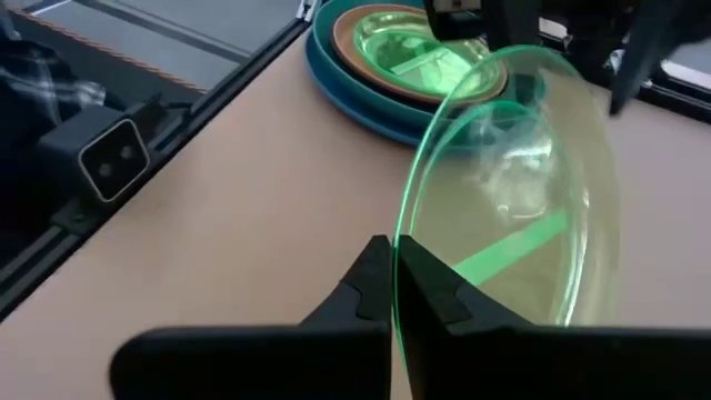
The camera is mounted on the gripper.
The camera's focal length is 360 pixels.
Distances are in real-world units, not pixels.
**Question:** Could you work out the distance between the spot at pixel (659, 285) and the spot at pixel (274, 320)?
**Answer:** 29.8 cm

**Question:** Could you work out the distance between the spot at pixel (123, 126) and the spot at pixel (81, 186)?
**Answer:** 4.3 cm

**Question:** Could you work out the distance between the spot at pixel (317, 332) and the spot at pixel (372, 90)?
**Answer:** 30.4 cm

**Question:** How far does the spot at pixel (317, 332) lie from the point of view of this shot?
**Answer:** 3.6 cm

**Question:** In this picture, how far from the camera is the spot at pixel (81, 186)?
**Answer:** 21.4 cm

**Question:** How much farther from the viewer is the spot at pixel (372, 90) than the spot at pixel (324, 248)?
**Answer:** 6.9 cm

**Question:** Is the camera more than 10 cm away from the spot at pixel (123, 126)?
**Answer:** Yes

